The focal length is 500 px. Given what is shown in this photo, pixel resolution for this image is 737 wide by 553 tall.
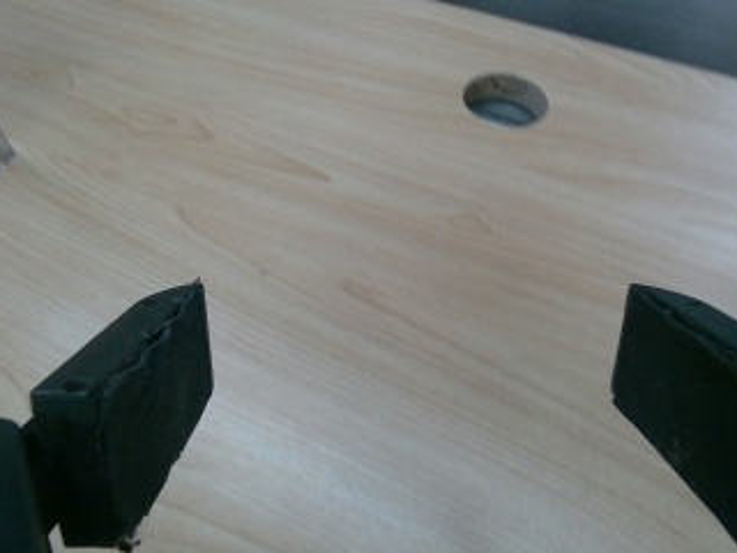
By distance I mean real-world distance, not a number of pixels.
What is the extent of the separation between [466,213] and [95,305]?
17.3cm

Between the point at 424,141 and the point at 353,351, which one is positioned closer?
the point at 353,351

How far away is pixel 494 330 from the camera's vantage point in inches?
8.24

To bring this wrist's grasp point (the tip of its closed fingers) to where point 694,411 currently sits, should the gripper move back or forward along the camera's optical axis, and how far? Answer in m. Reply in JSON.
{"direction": "back", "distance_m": 0.039}

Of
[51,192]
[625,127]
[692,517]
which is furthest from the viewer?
[625,127]

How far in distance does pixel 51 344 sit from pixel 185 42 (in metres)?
0.215

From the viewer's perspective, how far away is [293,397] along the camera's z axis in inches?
7.55

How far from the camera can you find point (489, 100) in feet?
1.014

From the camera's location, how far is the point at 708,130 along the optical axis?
283mm

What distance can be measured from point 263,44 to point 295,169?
116 millimetres

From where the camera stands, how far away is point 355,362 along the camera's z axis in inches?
7.89

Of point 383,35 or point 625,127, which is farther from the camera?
point 383,35

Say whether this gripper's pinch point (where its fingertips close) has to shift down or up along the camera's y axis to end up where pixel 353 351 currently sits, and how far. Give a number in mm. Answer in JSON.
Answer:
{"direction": "down", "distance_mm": 24}

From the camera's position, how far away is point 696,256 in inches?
9.17

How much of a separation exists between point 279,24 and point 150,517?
0.302m

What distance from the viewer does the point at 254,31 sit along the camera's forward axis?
33.0 cm

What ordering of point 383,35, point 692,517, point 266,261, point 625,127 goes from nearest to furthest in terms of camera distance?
point 692,517 → point 266,261 → point 625,127 → point 383,35

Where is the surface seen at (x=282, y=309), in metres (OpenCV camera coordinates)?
(-0.037, 0.014, 0.213)

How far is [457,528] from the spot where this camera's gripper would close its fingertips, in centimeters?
9.8

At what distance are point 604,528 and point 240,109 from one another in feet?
0.872

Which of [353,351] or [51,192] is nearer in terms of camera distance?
[353,351]

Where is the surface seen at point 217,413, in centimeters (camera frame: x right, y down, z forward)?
(-5.7, 5.1, 18.8)

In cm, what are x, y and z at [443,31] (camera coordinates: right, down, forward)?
(5.0, -16.5, 33.5)

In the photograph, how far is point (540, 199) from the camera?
25.1cm

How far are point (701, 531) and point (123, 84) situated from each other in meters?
0.354

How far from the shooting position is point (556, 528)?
0.552 ft

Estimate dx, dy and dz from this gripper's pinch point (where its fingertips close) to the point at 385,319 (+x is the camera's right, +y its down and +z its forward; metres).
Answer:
(-0.002, 0.012, 0.099)
